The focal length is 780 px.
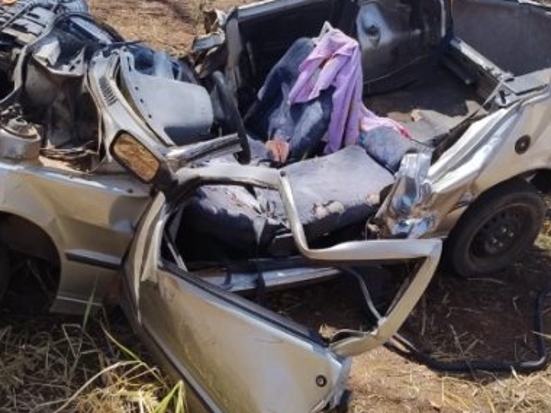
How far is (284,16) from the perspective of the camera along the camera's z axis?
189 inches

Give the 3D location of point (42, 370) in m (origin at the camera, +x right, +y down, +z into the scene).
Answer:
(-0.99, 0.70, 3.42)

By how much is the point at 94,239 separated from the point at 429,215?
1.49m

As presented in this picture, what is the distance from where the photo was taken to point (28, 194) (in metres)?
3.20

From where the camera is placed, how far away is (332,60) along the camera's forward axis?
4368mm

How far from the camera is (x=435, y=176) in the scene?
384 cm

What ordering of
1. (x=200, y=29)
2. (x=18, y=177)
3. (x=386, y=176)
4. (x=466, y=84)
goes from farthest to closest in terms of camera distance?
(x=200, y=29) > (x=466, y=84) > (x=386, y=176) > (x=18, y=177)

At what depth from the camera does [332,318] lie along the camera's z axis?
13.2 feet

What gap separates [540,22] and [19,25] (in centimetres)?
330

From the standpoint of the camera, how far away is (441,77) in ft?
17.5

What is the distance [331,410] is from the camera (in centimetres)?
248

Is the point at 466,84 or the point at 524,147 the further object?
the point at 466,84

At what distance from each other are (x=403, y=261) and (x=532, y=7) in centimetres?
306

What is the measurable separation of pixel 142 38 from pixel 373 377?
5.00 metres

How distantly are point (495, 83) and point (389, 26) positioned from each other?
0.82m

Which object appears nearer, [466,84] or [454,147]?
[454,147]

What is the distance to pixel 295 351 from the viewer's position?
254cm

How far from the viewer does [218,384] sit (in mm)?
2775

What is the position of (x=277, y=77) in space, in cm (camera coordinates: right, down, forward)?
(1, -75, 455)

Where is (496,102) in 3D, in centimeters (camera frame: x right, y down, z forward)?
(116, -55, 405)

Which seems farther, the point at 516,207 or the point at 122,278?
the point at 516,207

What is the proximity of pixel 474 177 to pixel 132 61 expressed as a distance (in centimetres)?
176

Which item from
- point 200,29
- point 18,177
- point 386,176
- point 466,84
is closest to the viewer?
point 18,177
